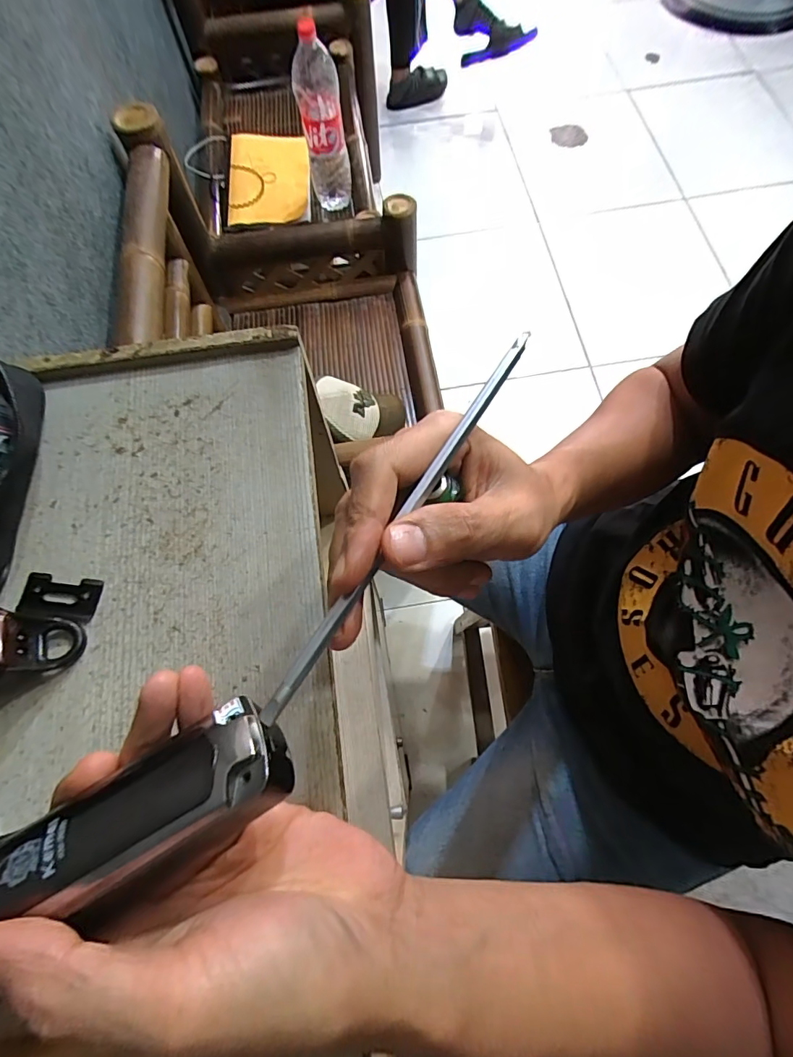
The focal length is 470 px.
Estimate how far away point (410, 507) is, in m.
0.184
